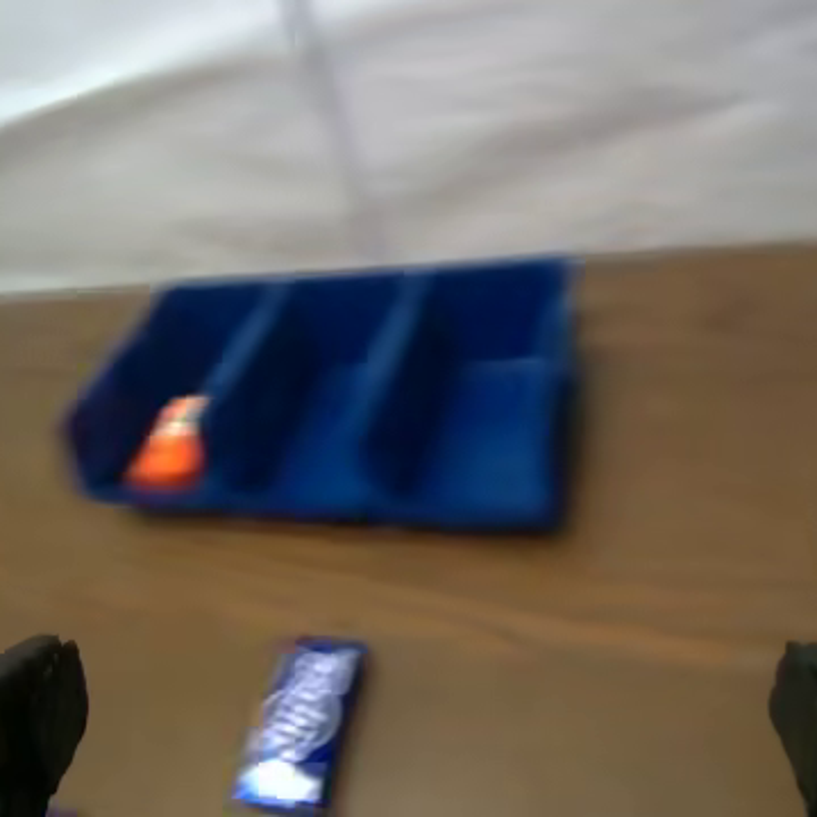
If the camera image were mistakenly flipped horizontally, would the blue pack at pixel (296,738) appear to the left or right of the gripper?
right
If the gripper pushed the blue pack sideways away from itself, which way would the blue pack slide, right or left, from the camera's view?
left
